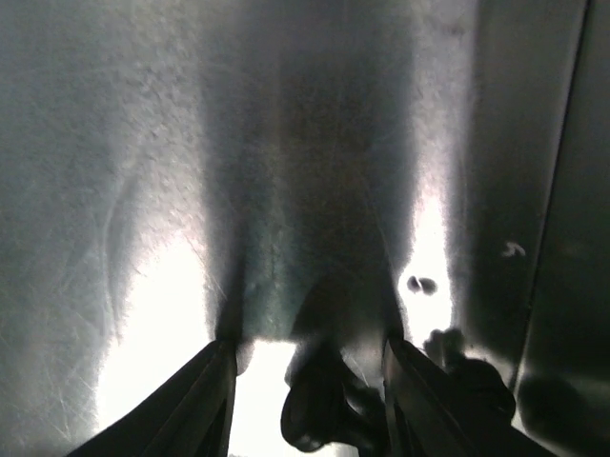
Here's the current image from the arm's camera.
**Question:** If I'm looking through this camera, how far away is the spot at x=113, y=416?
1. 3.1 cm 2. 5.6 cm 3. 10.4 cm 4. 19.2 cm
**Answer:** 3

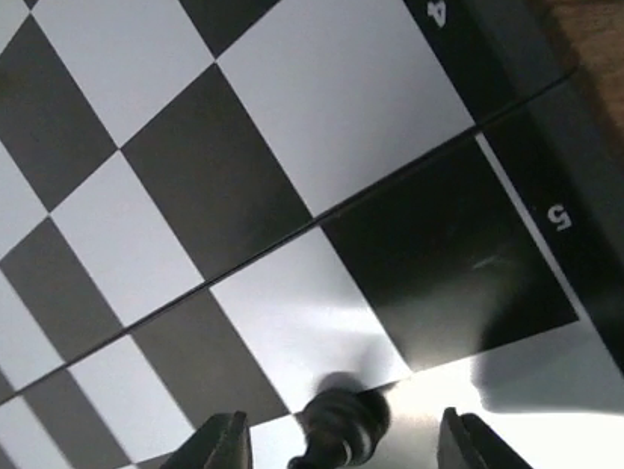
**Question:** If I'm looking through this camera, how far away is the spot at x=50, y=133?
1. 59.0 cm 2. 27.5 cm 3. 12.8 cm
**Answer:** 3

